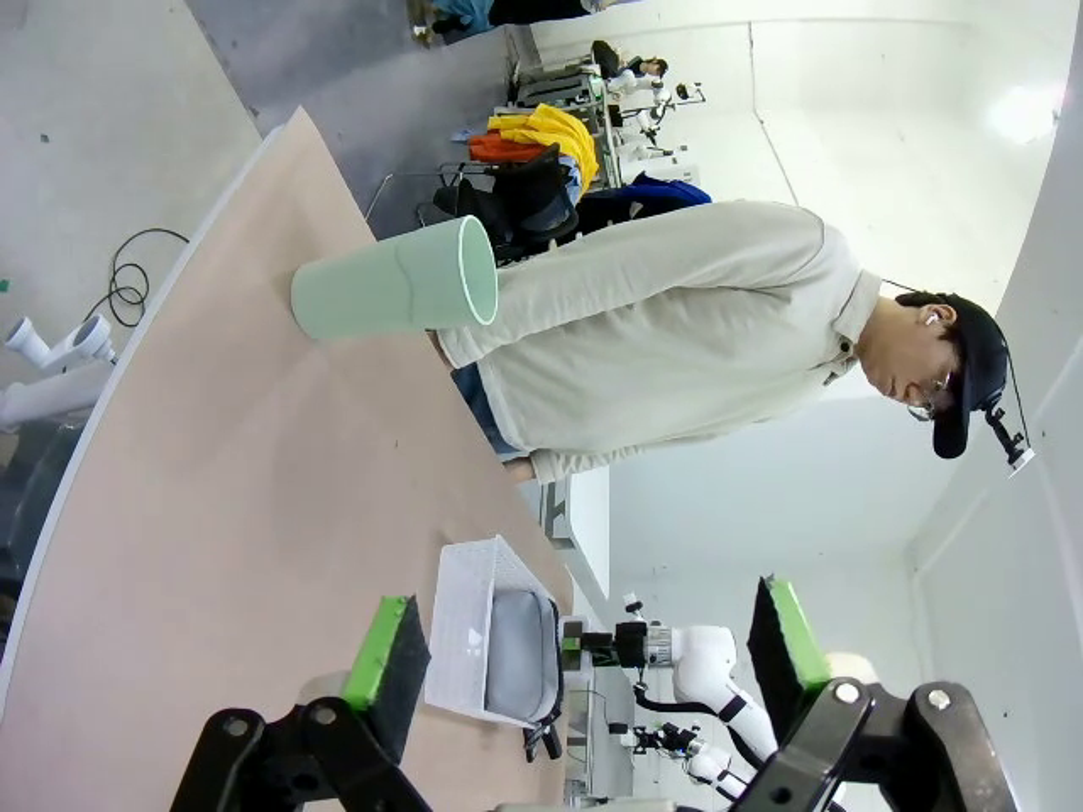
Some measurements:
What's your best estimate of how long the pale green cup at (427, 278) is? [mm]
Approximately 172 millimetres.
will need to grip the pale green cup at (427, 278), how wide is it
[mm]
Something like 72 millimetres.
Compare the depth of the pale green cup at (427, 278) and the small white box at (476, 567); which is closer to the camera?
Pretty sure it's the pale green cup.
